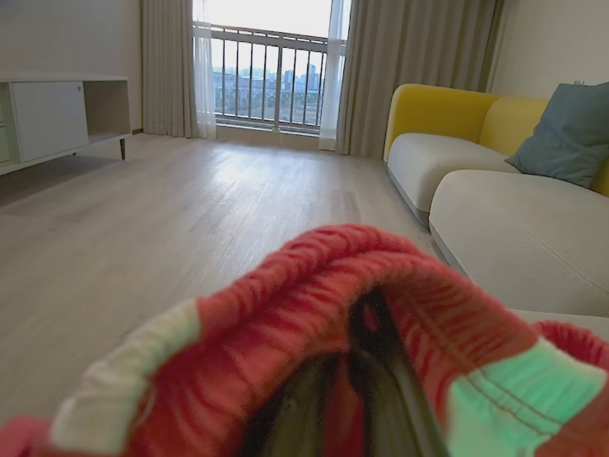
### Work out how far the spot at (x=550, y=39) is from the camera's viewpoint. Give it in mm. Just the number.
2410

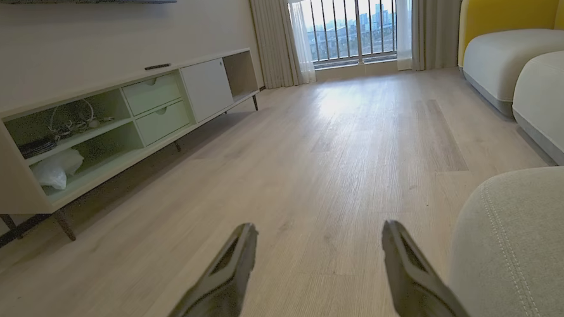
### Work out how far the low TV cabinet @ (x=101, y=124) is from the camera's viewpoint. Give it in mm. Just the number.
1443

